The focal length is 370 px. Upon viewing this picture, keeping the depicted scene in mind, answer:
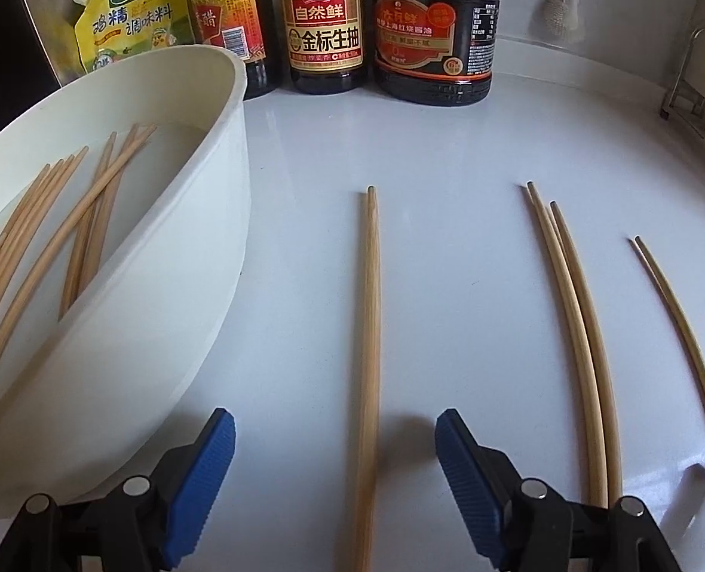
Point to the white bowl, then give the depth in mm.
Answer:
(217, 208), 101 mm

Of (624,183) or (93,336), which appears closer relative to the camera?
(93,336)

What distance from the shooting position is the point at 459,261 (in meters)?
0.166

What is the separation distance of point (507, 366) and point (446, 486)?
53 millimetres

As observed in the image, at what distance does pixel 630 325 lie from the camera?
0.466ft

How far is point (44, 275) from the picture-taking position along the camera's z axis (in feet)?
0.467

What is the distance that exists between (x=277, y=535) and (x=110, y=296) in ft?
0.304

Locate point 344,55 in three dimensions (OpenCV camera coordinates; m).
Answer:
(-0.004, -0.183, 0.247)

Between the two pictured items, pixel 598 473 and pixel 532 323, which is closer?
pixel 598 473

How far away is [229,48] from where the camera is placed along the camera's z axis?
23.7cm

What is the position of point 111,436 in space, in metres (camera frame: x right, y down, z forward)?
(-0.070, 0.042, 0.083)

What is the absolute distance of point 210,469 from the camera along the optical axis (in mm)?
87

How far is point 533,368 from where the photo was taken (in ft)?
0.436

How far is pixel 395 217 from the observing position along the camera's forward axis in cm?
18.4

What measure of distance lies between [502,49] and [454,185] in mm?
229

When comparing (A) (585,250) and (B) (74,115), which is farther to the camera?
(B) (74,115)

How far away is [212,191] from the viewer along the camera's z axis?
0.093 metres

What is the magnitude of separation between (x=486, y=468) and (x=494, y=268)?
0.104 meters
